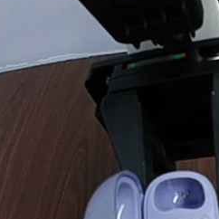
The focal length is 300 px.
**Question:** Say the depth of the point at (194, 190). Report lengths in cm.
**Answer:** 10.3 centimeters

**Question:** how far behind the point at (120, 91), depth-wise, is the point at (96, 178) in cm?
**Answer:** 27.4 centimeters

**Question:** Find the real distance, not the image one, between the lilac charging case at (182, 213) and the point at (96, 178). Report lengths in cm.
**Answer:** 32.7 centimeters

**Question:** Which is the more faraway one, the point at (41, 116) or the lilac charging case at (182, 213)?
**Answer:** the point at (41, 116)

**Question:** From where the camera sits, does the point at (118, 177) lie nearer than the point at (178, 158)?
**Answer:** yes

